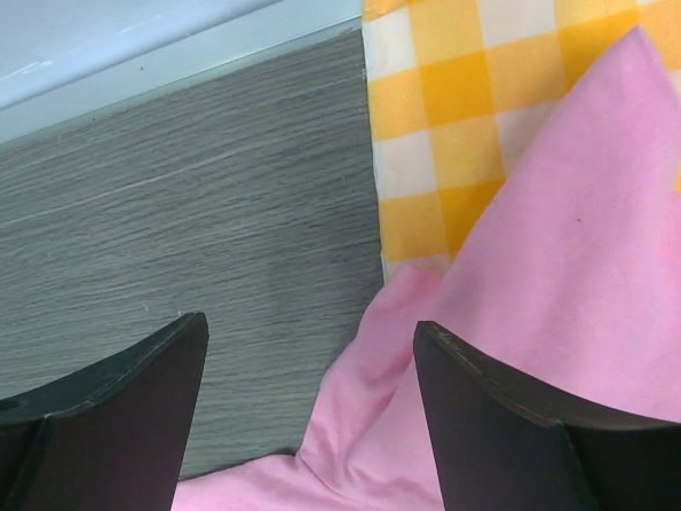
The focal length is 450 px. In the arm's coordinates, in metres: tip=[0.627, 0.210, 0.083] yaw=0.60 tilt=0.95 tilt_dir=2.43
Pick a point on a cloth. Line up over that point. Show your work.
Cloth: pixel (468, 75)
Going straight down, the gripper lands at: (352, 318)
Error right in the image ~ 0.051 m
Error up in the image ~ 0.099 m
Image right, in the arm's axes = (cos(yaw), sin(yaw)) = (cos(0.60), sin(0.60)) = (0.825, 0.565)
Image up, in the arm's axes = (-sin(yaw), cos(yaw)) = (-0.565, 0.825)
Move = error right * image right + error up * image up = 0.051 * (0.825, 0.565) + 0.099 * (-0.565, 0.825) = (-0.014, 0.110) m
Goal = tip + move = (0.627, 0.210) + (-0.014, 0.110) = (0.613, 0.320) m
Distance to move = sqrt((-0.014)**2 + 0.110**2) = 0.111 m
Lined up before the move (within 0.02 m)? 0.111 >= 0.02, so no
